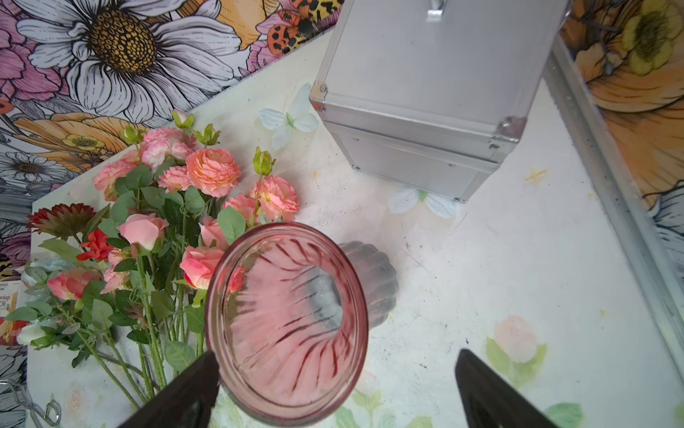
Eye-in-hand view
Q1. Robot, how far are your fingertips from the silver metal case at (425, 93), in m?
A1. Something like 0.170 m.

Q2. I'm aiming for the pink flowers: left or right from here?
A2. Left, as far as I can tell.

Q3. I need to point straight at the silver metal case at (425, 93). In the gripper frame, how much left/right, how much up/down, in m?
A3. The gripper should go 0.062 m right and 0.089 m up.

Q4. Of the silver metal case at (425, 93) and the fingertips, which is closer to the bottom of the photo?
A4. The fingertips are closer to the bottom edge than the silver metal case at (425, 93).

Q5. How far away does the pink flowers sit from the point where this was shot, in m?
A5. Roughly 0.343 m.

